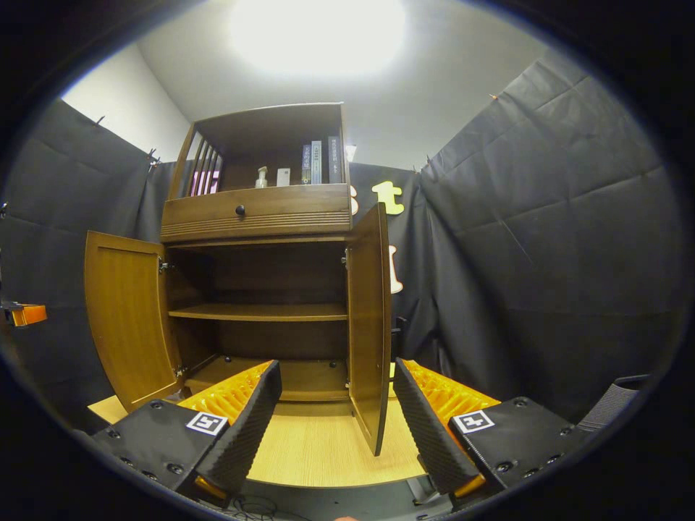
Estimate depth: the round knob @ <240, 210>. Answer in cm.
Its depth is about 53 centimetres.
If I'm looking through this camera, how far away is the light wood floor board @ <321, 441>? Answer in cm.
I'd say 41 centimetres.
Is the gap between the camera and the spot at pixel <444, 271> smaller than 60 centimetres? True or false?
False
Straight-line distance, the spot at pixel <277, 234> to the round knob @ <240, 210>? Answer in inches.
Roughly 5 inches in a straight line.
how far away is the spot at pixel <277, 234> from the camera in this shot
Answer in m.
It's about 0.54 metres away.
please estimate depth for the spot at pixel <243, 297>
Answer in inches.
The spot at pixel <243, 297> sits about 32 inches away.
